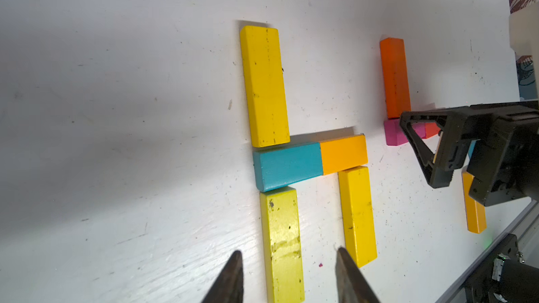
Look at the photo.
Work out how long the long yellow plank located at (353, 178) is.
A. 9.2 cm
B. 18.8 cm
A
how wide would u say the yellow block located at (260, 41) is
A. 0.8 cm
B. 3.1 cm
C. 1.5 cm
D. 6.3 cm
B
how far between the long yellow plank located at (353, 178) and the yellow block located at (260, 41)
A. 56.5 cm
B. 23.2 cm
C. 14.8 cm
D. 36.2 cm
C
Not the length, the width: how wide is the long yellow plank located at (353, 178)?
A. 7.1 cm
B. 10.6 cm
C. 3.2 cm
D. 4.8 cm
C
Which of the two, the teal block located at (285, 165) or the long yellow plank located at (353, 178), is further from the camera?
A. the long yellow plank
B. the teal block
A
